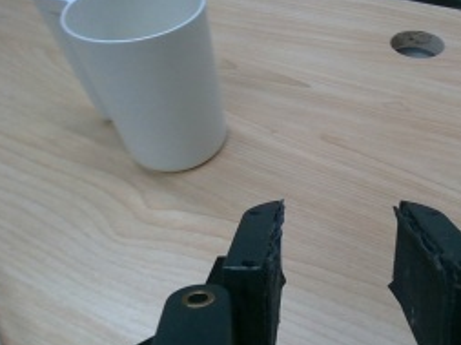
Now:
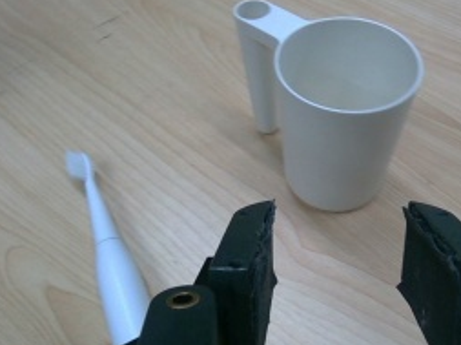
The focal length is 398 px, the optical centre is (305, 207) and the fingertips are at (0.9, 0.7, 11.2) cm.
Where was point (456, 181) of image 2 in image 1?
[298, 126]
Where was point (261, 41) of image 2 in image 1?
[53, 8]
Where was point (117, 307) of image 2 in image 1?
out of view
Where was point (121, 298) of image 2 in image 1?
out of view
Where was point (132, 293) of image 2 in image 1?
out of view
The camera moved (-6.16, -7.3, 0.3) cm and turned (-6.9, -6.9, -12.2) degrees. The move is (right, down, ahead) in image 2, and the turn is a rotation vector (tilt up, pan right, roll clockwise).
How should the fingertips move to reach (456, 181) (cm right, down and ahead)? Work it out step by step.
In image 1: (298, 126)
Lens distortion: small
With the camera's turn undone = (298, 126) rotated by (6.9, 6.9, 12.2) degrees = (370, 80)
Disparity in y = 80 − 181 = -101 px
Pixels from centre = 80 − 207 = -127 px
Depth = (focal length × move down − pixels from centre × move ahead) ÷ disparity = (398 × (-7.3) − (-127) × 0.3) ÷ (-101) = (-2905.4 − (-38.1)) ÷ (-101) = -2867.3 ÷ (-101) = 28.4 cm
Right of the camera = (x − centre x) × depth ÷ focal length = (456 − 305) × 28.4 ÷ 398 = 10.8 cm
Down from the camera = (y − centre y) × depth ÷ focal length = (181 − 207) × 28.4 ÷ 398 = -1.9 cm
From the fingertips = (right, down, depth) − fingertips = (10.8, -1.9, 28.4) − (0.9, 0.7, 11.2) = (9.9, -2.6, 17.2) cm
Between the fingers? no
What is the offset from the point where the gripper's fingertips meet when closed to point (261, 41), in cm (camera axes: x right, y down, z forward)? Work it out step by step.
In image 1: (53, 8)
Lens distortion: small
With the camera's turn undone = (53, 8) rotated by (6.9, 6.9, 12.2) degrees = (151, -87)
Disparity in y = -87 − 41 = -128 px
Pixels from centre = -87 − 207 = -294 px
Depth = (focal length × move down − pixels from centre × move ahead) ÷ disparity = (398 × (-7.3) − (-294) × 0.3) ÷ (-128) = (-2905.4 − (-88.2)) ÷ (-128) = -2817.2 ÷ (-128) = 22.0 cm
Right of the camera = (x − centre x) × depth ÷ focal length = (261 − 305) × 22.0 ÷ 398 = -2.4 cm
Down from the camera = (y − centre y) × depth ÷ focal length = (41 − 207) × 22.0 ÷ 398 = -9.2 cm
From the fingertips = (right, down, depth) − fingertips = (-2.4, -9.2, 22.0) − (0.9, 0.7, 11.2) = (-3.3, -9.9, 10.8) cm
Between the fingers? no
